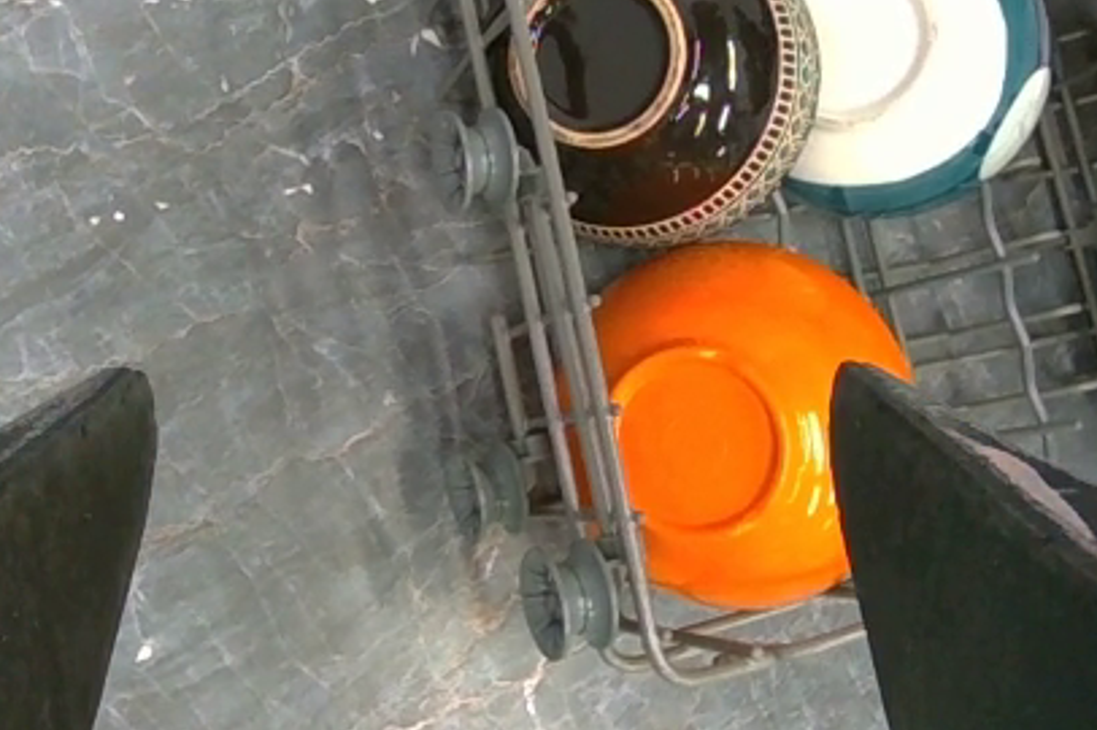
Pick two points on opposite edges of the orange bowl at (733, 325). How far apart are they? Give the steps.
Real span ≈ 10.6 cm
Opposite edges: (731, 241), (801, 599)
Apparent span = √((801 - 731)² + (599 - 241)²) = 365 px
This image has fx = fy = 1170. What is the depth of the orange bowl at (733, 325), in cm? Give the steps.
Depth = focal length · real span / apparent span = 1170 · 10.6 / 365 = 34.0 cm
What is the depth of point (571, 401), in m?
0.323
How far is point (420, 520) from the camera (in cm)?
38.0
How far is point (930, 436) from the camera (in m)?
0.115
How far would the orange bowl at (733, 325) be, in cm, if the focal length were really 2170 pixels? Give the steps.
Depth = focal length · real span / apparent span = 2170 · 10.6 / 365 = 63.0 cm
